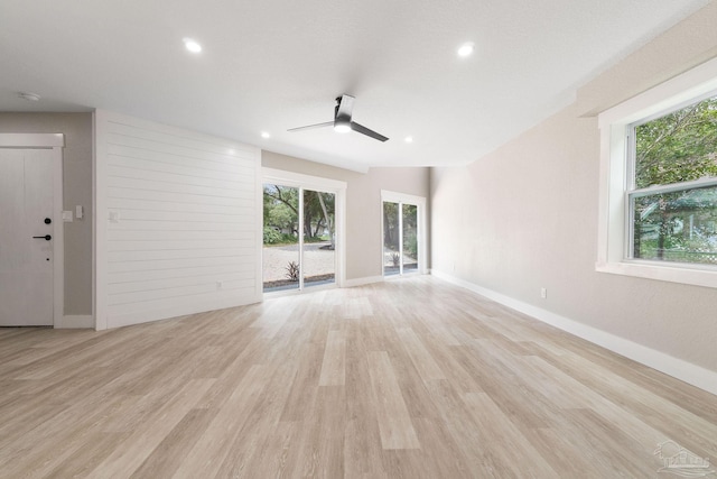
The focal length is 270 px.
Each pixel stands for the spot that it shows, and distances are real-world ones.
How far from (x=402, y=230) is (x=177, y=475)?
252 inches

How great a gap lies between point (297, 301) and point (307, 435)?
3.21 meters

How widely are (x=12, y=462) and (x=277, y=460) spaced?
4.09 feet

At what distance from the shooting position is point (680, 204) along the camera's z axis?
2.18m

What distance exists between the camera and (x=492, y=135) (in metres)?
3.86

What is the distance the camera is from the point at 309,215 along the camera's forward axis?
17.4ft

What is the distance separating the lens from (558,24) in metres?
1.83

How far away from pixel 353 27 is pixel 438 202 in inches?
217

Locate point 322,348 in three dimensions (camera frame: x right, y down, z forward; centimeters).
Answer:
(-35, 104, 258)

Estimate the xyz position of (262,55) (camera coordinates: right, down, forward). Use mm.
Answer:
(-771, -1479, 2166)

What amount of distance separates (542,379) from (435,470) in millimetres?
1277

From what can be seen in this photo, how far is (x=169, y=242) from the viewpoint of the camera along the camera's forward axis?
144 inches

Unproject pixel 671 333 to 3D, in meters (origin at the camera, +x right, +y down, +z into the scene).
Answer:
(2.41, 0.72, 2.07)

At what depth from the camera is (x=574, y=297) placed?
2.95m

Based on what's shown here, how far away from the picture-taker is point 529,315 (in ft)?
11.8

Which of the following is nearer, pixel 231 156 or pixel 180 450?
pixel 180 450

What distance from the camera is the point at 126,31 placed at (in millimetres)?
1909

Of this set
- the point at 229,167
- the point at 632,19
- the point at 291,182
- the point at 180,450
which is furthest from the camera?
the point at 291,182

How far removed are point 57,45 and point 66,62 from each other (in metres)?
0.27

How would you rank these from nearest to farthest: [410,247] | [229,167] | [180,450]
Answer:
[180,450], [229,167], [410,247]

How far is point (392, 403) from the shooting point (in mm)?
1693

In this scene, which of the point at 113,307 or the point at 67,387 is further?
the point at 113,307

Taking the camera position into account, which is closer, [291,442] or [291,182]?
[291,442]
